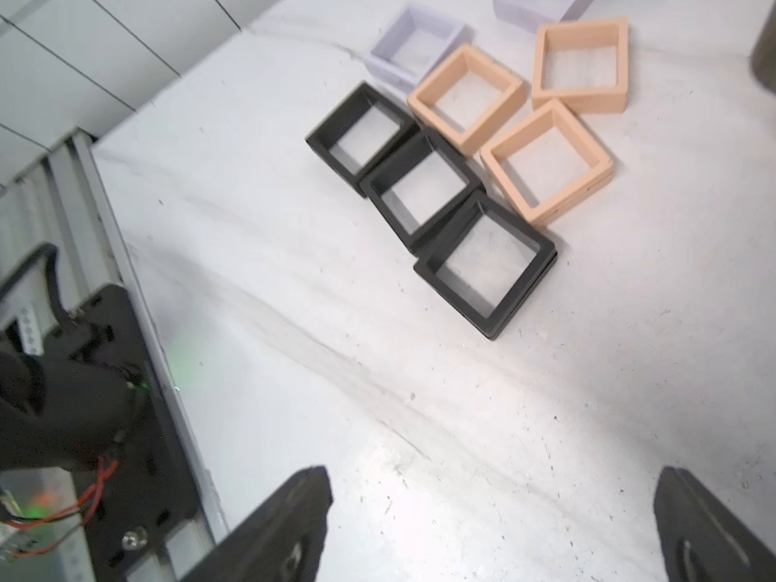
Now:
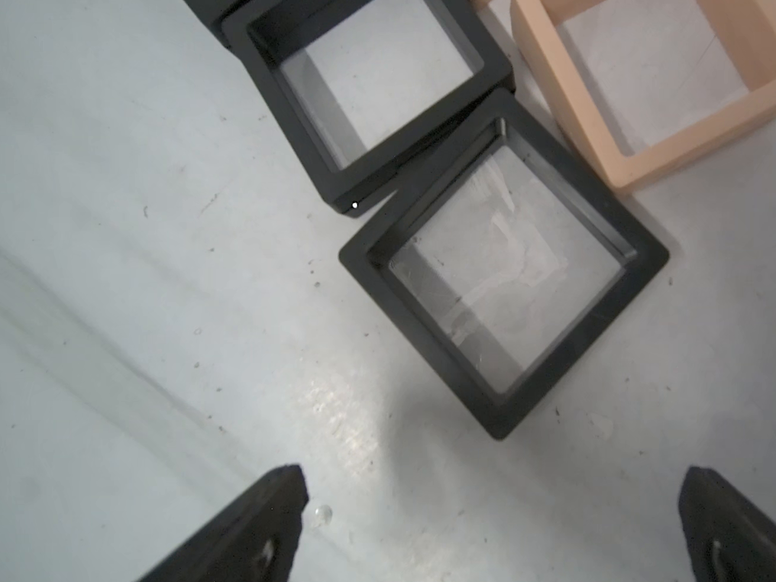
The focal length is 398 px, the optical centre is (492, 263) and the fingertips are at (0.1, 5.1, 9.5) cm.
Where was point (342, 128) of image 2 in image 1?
[409, 219]
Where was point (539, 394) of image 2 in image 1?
[506, 317]
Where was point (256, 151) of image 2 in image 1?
[371, 236]
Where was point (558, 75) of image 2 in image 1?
[500, 180]
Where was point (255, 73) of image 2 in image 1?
[374, 201]
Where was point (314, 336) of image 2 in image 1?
[402, 314]
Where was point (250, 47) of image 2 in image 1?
[371, 191]
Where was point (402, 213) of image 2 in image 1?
[438, 247]
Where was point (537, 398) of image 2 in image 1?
[506, 320]
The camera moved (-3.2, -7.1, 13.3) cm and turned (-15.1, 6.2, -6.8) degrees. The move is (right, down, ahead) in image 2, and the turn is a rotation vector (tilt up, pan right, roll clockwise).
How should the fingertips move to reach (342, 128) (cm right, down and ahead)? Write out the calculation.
Match in image 1: (409, 219)
Lens distortion: small, but non-square pixels can throw off triangulation
Depth ≈ 14.0 cm
Right of the camera ≈ -5.3 cm
Down from the camera ≈ -4.5 cm
Offset = (right, down, depth) - fingertips = (-5.3, -4.5, 14.0) - (0.1, 5.1, 9.5) = (-5.4, -9.6, 4.5) cm
Between the fingers? no
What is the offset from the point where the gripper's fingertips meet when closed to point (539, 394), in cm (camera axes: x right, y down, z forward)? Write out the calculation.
Match in image 1: (506, 317)
Lens distortion: small
With the camera's turn undone = (506, 317) rotated by (15.1, -6.2, 6.8) degrees = (462, 210)
Shift in y = 210 - 394 = -184 px
Pixels from centre = 210 - 263 = -53 px
Depth = (focal length × move down - pixels from centre × move ahead) / shift = (398 × (-7.1) - (-53) × 13.3) / (-184) = (-2825.8 - (-704.9)) / (-184) = -2120.9 / (-184) = 11.5 cm
Right of the camera ≈ 1.3 cm
Down from the camera ≈ 3.5 cm
Offset = (right, down, depth) - fingertips = (1.3, 3.5, 11.5) - (0.1, 5.1, 9.5) = (1.2, -1.6, 2.0) cm
Between the fingers? no
